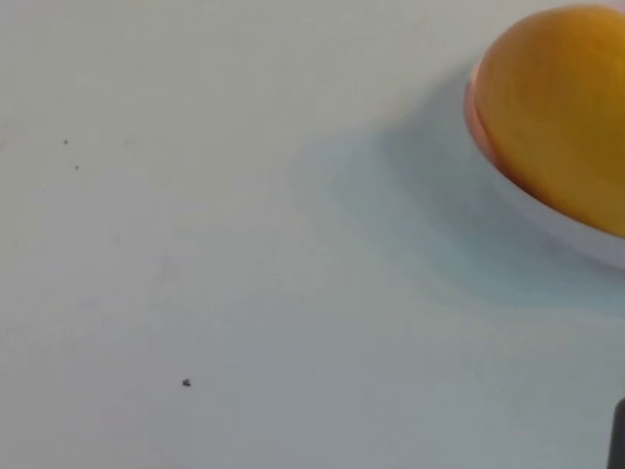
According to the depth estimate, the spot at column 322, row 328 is 298 millimetres from the camera.
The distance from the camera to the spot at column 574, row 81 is 295 millimetres.
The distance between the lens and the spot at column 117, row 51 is 453 millimetres.
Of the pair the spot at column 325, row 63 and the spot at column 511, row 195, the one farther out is the spot at column 325, row 63.
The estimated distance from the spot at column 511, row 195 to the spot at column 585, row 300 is 46 millimetres.
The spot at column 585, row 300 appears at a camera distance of 297 millimetres.
